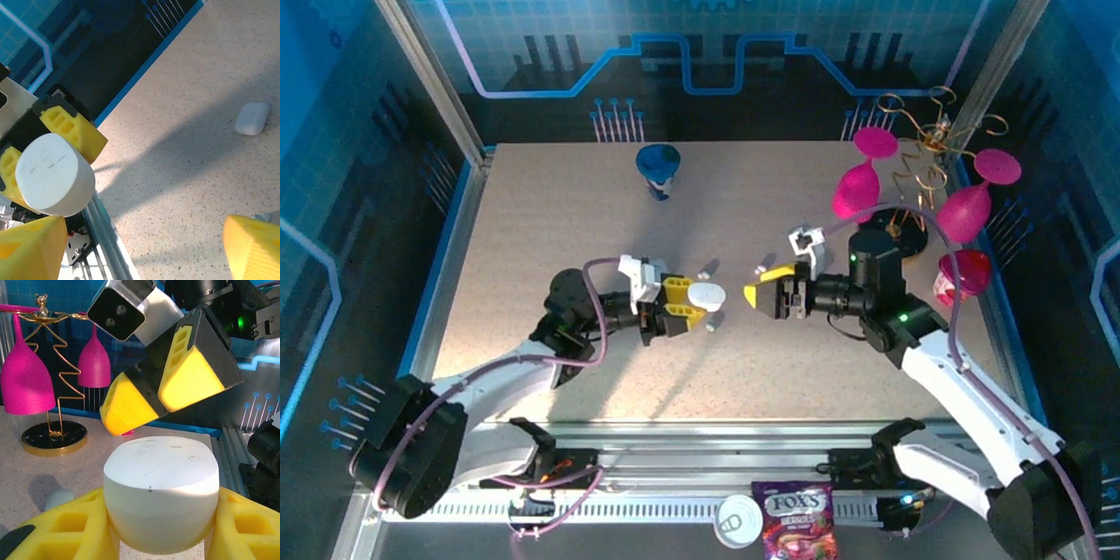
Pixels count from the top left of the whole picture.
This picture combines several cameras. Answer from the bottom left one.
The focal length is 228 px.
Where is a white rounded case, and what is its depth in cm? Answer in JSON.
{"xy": [159, 484], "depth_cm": 6.7}
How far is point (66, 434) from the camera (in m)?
0.58
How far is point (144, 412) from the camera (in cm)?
21.9
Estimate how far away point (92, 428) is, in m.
0.66
